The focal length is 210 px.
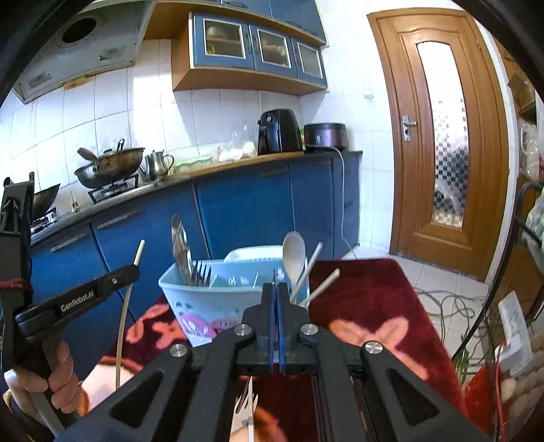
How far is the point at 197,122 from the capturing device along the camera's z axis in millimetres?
1065

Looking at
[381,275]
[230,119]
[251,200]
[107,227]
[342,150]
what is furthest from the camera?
[342,150]

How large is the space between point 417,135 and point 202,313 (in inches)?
58.79

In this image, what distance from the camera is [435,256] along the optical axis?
3.827 ft

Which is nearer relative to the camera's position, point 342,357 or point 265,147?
point 342,357

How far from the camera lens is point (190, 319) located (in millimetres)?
248

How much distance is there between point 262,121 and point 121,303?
116.5cm

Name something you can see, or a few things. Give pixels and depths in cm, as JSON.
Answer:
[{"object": "dark red floral rug", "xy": [367, 306], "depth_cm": 33.7}, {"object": "white spoon", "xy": [293, 255], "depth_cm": 25.4}]

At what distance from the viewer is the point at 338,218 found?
53.63 inches

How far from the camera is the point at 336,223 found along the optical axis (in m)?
1.348

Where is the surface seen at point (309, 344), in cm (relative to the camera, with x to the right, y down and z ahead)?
(1.4, 4.3, 7.4)

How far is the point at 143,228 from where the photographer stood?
1.909 ft

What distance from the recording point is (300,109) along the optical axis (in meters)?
1.572

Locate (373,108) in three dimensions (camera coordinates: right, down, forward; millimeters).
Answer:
(715, -902, 1148)

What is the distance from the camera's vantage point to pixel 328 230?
1.304 metres

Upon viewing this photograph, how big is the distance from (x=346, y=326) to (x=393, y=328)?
0.083 metres

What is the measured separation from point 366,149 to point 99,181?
160.8 cm

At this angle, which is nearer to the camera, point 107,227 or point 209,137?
point 107,227
